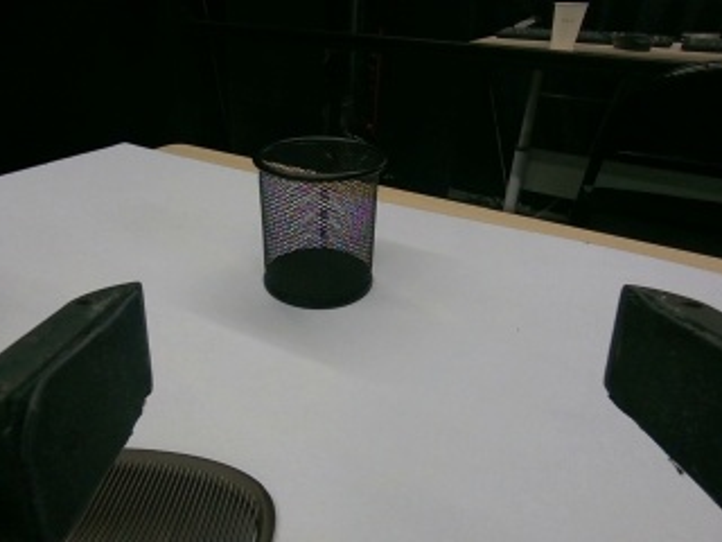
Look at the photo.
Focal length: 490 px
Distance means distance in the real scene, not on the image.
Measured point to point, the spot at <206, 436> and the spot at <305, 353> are 3.2 in apart.
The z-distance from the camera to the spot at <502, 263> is 16.4 in.
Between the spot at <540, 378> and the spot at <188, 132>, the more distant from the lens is the spot at <188, 132>.
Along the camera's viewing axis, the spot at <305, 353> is 11.9 in out.
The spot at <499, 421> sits 10.4 in from the camera.
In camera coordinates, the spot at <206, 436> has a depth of 9.5 in.
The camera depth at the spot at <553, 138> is 76.7 in.
